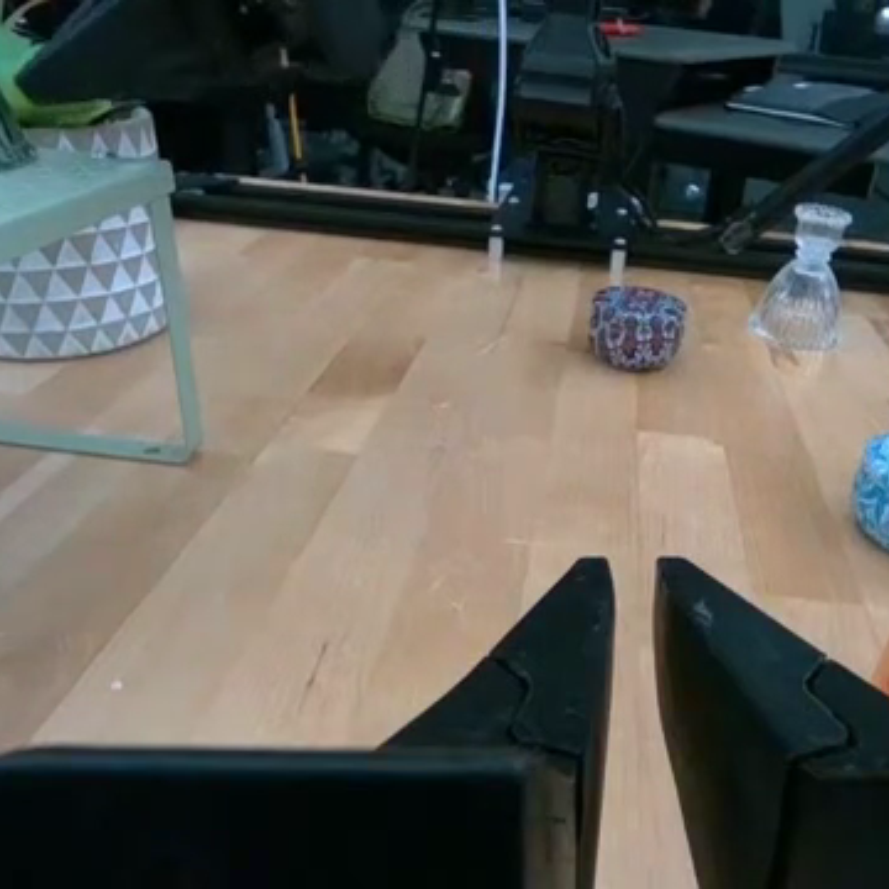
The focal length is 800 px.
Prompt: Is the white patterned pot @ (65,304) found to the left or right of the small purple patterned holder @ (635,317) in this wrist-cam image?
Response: left

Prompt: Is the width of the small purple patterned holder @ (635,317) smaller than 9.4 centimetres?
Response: yes

